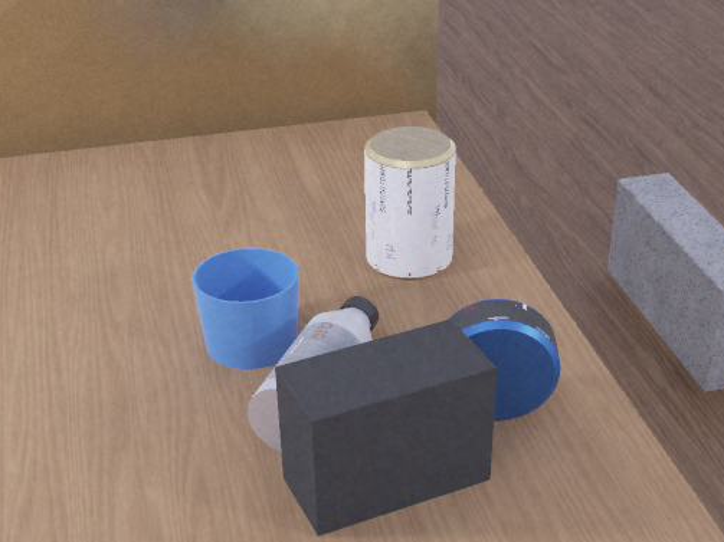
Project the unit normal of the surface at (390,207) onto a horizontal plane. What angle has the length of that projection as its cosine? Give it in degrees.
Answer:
0 deg.
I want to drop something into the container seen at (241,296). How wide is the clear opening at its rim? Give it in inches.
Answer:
3.0 inches.
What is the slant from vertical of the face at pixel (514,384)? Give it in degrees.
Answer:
0 deg.
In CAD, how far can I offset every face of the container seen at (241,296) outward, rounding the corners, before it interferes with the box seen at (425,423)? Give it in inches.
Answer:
4.7 inches.
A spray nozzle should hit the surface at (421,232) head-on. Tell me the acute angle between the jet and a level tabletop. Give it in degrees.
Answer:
0 deg.
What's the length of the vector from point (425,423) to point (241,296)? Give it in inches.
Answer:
10.2 inches.
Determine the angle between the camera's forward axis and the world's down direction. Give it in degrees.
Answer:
59 deg.
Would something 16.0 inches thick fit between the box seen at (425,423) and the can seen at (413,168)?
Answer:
No.
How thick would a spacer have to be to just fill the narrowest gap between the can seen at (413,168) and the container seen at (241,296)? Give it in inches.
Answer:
3.9 inches.
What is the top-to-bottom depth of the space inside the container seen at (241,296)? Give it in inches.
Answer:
2.3 inches.
